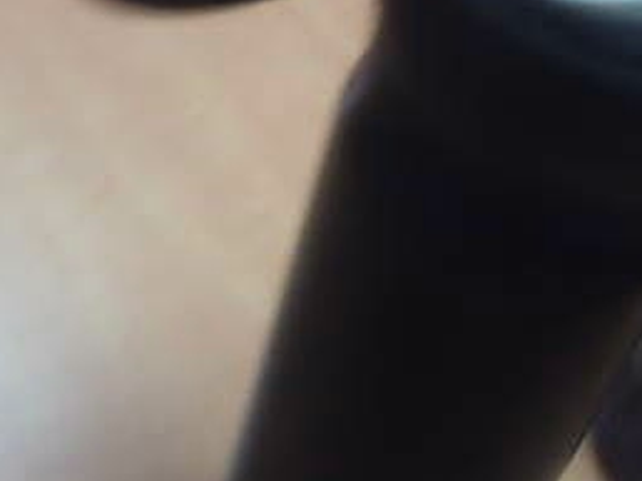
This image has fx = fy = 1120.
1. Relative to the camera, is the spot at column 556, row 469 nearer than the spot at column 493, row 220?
No.
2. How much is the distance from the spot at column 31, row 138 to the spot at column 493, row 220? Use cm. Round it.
Roughly 28 centimeters.
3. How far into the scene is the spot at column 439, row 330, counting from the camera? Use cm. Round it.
Roughly 18 centimeters.
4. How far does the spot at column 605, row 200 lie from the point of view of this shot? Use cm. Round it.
Roughly 16 centimeters.
